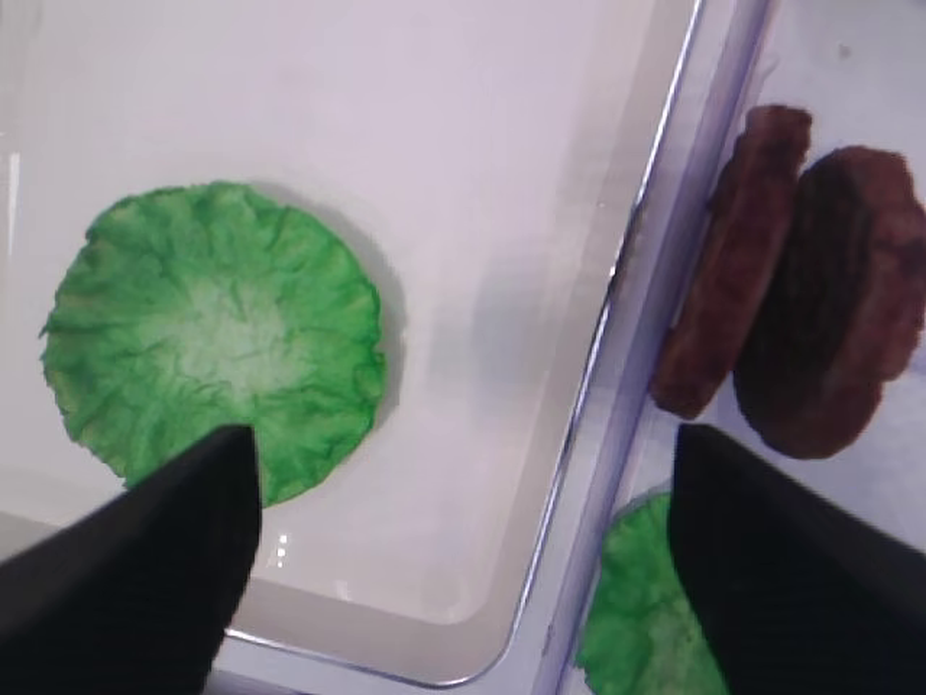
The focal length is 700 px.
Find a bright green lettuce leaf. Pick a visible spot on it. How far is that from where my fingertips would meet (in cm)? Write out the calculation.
Where the fingertips would meet: at (464, 470), depth: about 12.2 cm
Bright green lettuce leaf: at (213, 307), depth: about 25.7 cm
Forward = object depth - fingertip depth = 25.7 - 12.2 = 13.5 cm
Right of the fingertips: about -9.1 cm
Down from the fingertips: about -3.2 cm
Straight-line distance = sqrt(forward^2 + right^2 + down^2) = sqrt(13.5^2 + (-9.1)^2 + (-3.2)^2) = 16.6 cm
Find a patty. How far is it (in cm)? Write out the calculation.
Position in the image: (837, 326)
Opposite edges: (791, 456), (896, 154)
Size in pixels = sqrt((896 - 791)^2 + (456 - 154)^2) = 320 px
Actual size: about 8.5 cm
Distance = focal length * actual size / size in pixels = 700 * 8.5 / 320 = 18.6 cm
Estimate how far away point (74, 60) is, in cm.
26.4
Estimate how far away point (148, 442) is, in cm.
25.7
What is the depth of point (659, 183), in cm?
25.8
